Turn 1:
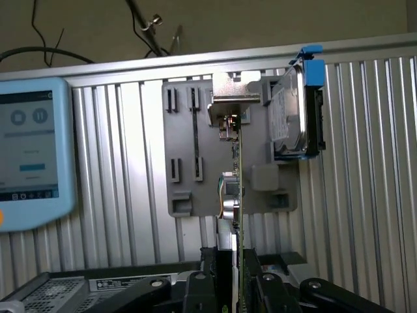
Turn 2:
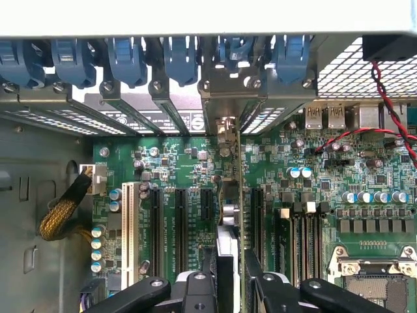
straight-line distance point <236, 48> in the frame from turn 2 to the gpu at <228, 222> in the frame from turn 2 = 4 inches
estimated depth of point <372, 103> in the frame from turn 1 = 16 inches
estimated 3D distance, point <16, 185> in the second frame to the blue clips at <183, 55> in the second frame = 5 inches
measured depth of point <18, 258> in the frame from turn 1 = 17 inches
